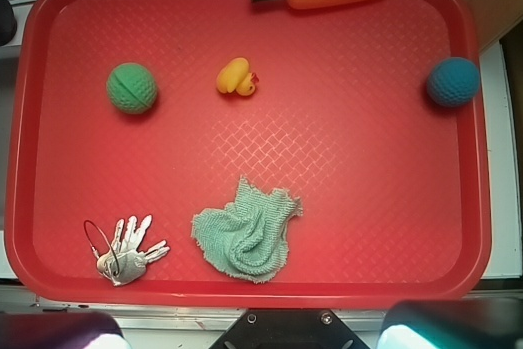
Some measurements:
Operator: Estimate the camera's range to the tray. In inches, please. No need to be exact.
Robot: I'd estimate 11 inches.
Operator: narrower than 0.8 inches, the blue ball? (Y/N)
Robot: N
